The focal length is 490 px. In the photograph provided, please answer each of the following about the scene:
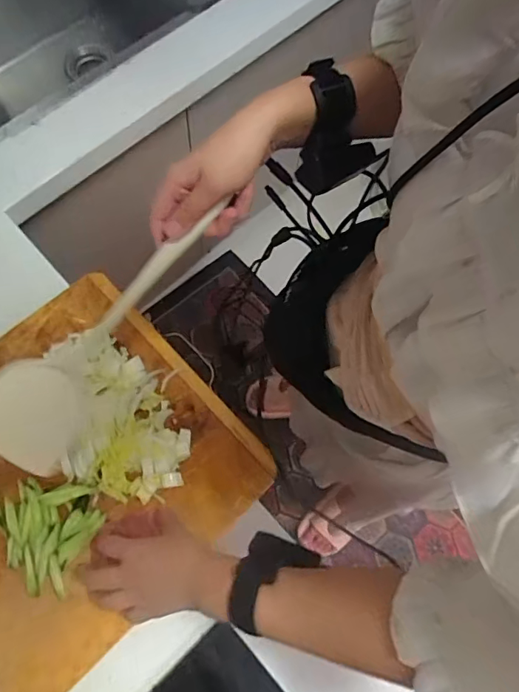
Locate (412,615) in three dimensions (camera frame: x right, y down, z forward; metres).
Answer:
(0.098, 0.172, 0.329)

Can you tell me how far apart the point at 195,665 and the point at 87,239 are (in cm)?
64.1

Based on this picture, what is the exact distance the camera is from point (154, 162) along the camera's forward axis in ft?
2.78

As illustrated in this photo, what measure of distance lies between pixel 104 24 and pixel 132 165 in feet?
1.56

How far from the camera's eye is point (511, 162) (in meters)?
0.23

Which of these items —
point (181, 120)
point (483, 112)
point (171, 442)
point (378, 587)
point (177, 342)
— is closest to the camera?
point (483, 112)

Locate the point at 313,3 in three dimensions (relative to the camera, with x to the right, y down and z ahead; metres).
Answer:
(0.100, -0.636, 0.860)

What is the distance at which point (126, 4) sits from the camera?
102.6cm

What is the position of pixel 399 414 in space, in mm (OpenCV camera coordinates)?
(123, 59, 439)

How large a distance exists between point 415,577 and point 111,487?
0.35 m

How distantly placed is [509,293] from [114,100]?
74.1 cm

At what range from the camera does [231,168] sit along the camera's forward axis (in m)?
0.38

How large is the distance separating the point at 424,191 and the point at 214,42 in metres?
0.69

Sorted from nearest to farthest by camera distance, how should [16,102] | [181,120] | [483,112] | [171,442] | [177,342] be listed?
[483,112] → [171,442] → [177,342] → [181,120] → [16,102]

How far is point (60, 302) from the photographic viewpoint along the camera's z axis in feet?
2.13

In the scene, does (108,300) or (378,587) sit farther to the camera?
(108,300)

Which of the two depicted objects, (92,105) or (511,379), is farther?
(92,105)

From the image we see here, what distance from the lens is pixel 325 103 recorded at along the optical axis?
1.259 feet

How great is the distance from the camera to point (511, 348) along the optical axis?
25.4 centimetres

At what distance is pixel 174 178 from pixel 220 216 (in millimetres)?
48

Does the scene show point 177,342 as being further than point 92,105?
No

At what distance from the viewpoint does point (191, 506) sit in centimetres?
56.9

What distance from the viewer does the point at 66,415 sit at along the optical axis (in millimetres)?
468
